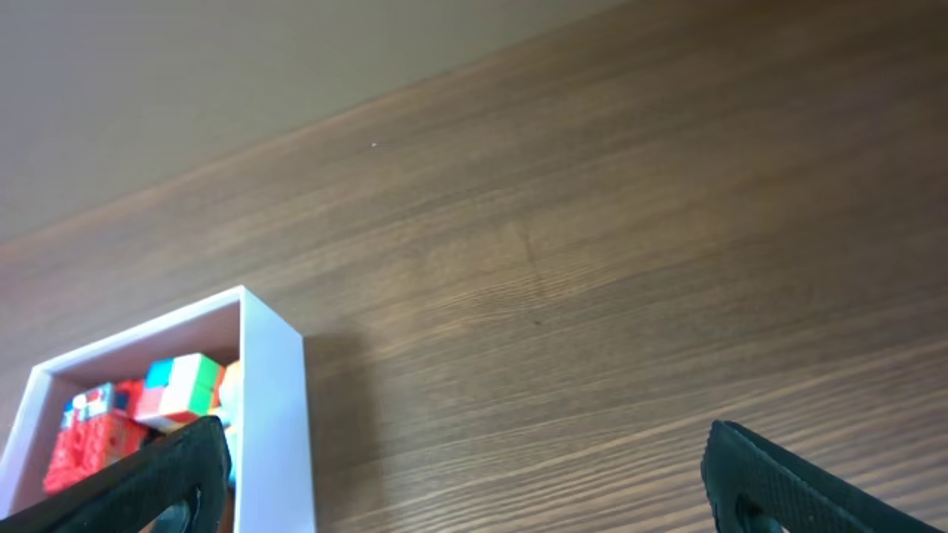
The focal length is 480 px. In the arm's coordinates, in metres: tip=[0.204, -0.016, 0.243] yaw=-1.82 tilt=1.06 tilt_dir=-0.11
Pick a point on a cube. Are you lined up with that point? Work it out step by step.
Cube: at (179, 394)
Spot straight below the gripper: below the picture
Offset right in the picture ≈ -0.296 m
Offset up in the picture ≈ 0.108 m
Picture right, in the arm's axes = (cos(yaw), sin(yaw)) = (cos(-1.82), sin(-1.82)) = (-0.247, -0.969)
Picture up, in the arm's axes = (-sin(yaw), cos(yaw)) = (0.969, -0.247)
Move = offset right × picture right + offset up × picture up = -0.296 × (-0.247, -0.969) + 0.108 × (0.969, -0.247) = (0.178, 0.260) m
New position = tip + move = (0.204, -0.016) + (0.178, 0.260) = (0.382, 0.244) m
Length of the move = √(0.178² + 0.260²) = 0.315 m
Lined up (within 0.02 m)? 0.315 ≥ 0.02, so no
